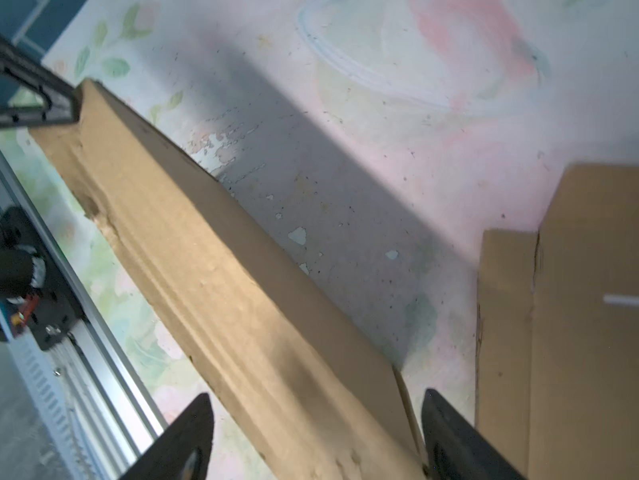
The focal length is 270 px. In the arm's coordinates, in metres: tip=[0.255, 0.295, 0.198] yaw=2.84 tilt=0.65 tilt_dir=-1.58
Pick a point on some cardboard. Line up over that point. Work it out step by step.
Cardboard: pixel (304, 385)
Going straight down, the gripper lands at: (321, 385)
Error right in the image ≈ -0.007 m
Error up in the image ≈ -0.001 m
Image right, in the arm's axes = (cos(yaw), sin(yaw)) = (cos(2.84), sin(2.84)) = (-0.955, 0.297)
Image up, in the arm's axes = (-sin(yaw), cos(yaw)) = (-0.297, -0.955)
Move = error right × image right + error up × image up = -0.007 × (-0.955, 0.297) + (-0.001) × (-0.297, -0.955) = (0.007, -0.001) m
Goal = tip + move = (0.255, 0.295) + (0.007, -0.001) = (0.262, 0.294) m
Length of the move = √(0.007² + (-0.001)²) = 0.007 m
Lined up to begin with (within 0.02 m)? 0.007 < 0.02, so yes
